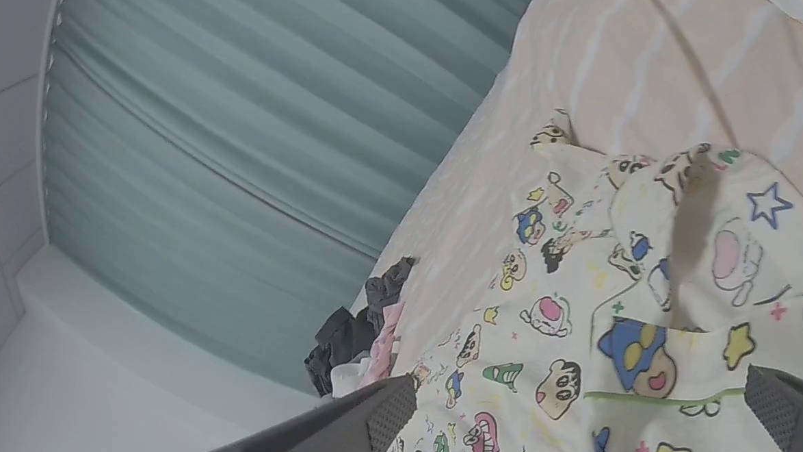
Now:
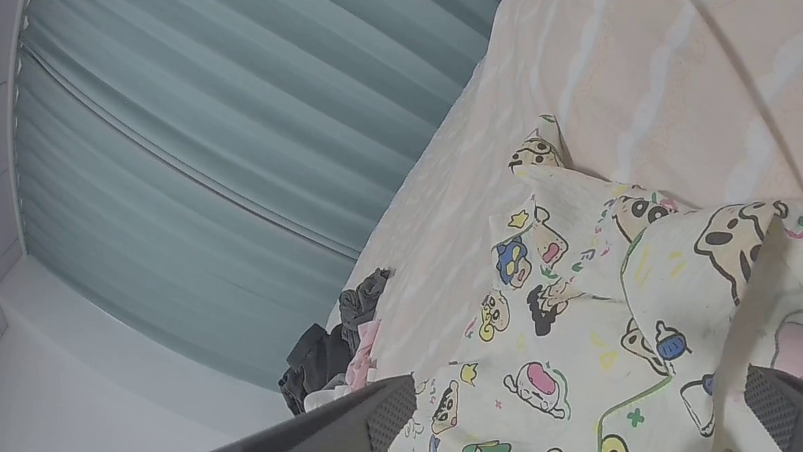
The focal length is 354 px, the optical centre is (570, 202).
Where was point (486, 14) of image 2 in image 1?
[507, 28]
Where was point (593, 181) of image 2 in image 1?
[594, 154]
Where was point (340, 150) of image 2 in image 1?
[366, 153]
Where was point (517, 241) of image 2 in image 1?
[534, 210]
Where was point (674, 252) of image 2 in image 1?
[642, 185]
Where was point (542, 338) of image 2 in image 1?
[551, 275]
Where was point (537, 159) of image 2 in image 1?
[552, 140]
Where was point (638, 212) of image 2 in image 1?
[623, 168]
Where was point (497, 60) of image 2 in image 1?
[518, 69]
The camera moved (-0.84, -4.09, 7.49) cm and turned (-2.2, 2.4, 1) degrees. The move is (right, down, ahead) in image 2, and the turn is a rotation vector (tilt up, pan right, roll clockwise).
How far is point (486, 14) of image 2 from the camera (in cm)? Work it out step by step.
Match in image 1: (507, 28)
Lens distortion: too large to triangulate
Estimated depth ≈ 131.6 cm
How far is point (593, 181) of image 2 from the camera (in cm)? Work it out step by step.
Match in image 1: (594, 154)
Lens distortion: small
Without the rotation = (594, 154) rotated by (2.2, -2.4, -1) degrees = (578, 140)
Shift in y = 140 - 181 = -41 px
Pixels from centre = 140 - 202 = -62 px
Depth = (focal length * move down - pixels from centre * move ahead) / shift = (354 * (-4.09) - (-62) * 7.49) / (-41) = (-1447.86 - (-464.38)) / (-41) = -983.48 / (-41) = 24.0 cm
